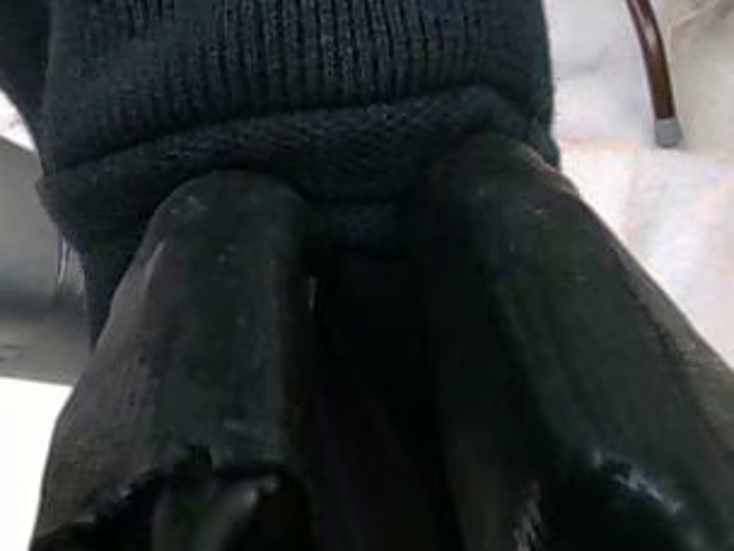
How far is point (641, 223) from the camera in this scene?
99.5cm

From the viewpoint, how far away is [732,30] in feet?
3.559

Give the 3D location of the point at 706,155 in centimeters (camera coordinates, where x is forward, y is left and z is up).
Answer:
(102.2, -33.8, 12.1)

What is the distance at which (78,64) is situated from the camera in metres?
0.091

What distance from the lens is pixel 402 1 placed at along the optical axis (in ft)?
0.276

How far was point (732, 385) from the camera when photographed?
68mm

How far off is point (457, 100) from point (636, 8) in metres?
1.001

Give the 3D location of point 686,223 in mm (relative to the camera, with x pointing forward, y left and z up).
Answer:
(991, -309, 52)

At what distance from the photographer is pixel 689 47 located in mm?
1081

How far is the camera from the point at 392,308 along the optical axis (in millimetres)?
82

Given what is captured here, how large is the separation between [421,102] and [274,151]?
0.043ft

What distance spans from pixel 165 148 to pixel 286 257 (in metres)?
0.021

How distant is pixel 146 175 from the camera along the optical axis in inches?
3.32

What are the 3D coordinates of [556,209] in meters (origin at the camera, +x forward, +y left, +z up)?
(0.073, -0.014, 0.005)

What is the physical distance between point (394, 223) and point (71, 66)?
36mm

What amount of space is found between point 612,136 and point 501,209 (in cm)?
100.7

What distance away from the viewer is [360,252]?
0.270 ft
